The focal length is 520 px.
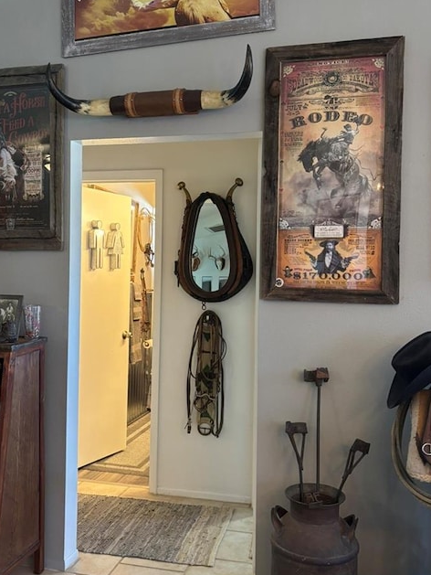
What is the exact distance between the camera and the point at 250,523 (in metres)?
3.09

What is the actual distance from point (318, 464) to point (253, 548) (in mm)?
656

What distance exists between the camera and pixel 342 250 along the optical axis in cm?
217

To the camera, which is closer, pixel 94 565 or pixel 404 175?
pixel 404 175

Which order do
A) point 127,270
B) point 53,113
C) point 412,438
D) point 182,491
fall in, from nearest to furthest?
point 412,438 < point 53,113 < point 182,491 < point 127,270

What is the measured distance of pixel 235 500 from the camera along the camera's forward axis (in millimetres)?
3352

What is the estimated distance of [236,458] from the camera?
336 cm

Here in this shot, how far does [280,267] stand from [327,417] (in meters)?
0.66

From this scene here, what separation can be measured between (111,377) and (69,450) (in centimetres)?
143

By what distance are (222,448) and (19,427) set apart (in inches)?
57.2

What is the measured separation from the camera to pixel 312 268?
220cm

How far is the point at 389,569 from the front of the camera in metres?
2.18

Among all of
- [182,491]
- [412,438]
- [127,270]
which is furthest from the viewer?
[127,270]

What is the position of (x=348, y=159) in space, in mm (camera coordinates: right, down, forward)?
(550, -530, 2150)

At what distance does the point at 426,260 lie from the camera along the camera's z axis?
210cm

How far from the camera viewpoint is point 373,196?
213 centimetres

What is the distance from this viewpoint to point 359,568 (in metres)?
2.21

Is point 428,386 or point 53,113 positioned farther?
point 53,113

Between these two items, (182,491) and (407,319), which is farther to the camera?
(182,491)

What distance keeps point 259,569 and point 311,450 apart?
0.58 m

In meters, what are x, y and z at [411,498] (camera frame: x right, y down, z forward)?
(0.80, 0.86, 2.16)

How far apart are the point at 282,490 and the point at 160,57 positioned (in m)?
2.00

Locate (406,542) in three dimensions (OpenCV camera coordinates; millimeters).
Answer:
(774, 1030, 2157)
